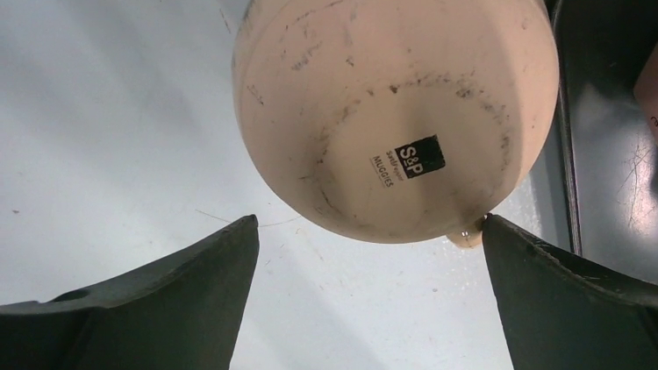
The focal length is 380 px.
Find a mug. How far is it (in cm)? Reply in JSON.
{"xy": [396, 55], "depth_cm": 8.9}
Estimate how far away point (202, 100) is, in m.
0.171
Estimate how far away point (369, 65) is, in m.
0.090
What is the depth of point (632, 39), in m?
0.173
